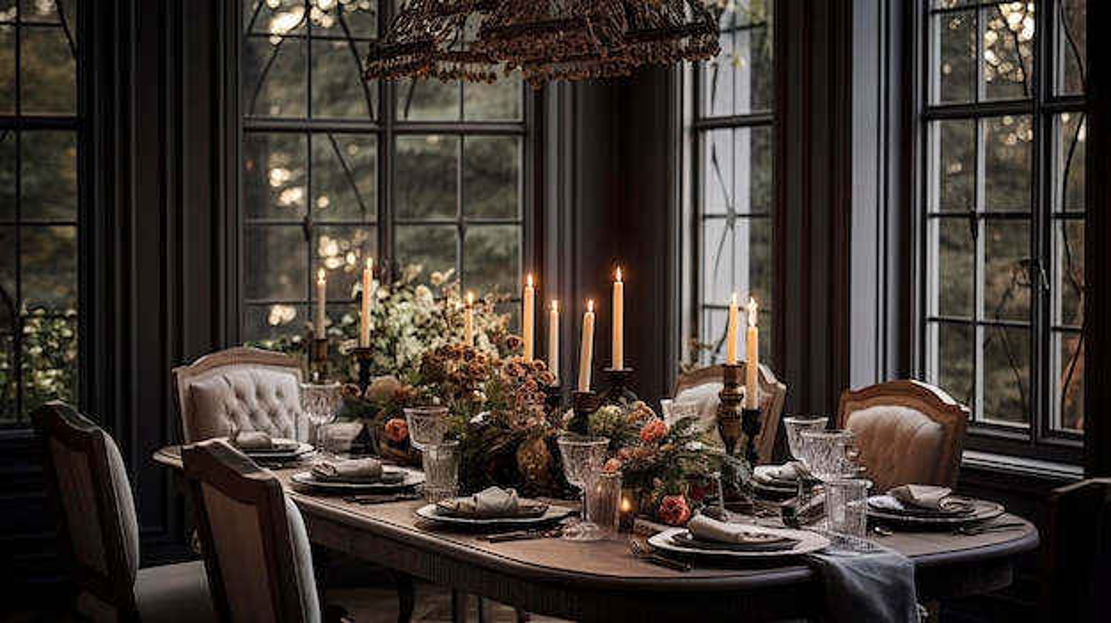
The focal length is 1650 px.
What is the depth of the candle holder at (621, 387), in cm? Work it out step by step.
Opposite edges: (621, 368), (621, 405)
Real span ~ 8.8 cm
Span in the image = 405 - 368 = 37 px
Distance = focal length * real span / span in the image = 1650 * 8.8 / 37 = 392.4 cm
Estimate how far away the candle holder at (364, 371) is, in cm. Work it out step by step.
Opposite edges: (362, 346), (362, 395)
Real span ~ 13.7 cm
Span in the image = 395 - 346 = 49 px
Distance = focal length * real span / span in the image = 1650 * 13.7 / 49 = 461.3 cm
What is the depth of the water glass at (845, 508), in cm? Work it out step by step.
Opposite edges: (846, 478), (846, 535)
Real span ~ 11.6 cm
Span in the image = 535 - 478 = 57 px
Distance = focal length * real span / span in the image = 1650 * 11.6 / 57 = 335.8 cm
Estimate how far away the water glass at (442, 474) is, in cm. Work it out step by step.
Opposite edges: (440, 442), (440, 500)
Real span ~ 13.4 cm
Span in the image = 500 - 442 = 58 px
Distance = focal length * real span / span in the image = 1650 * 13.4 / 58 = 381.2 cm
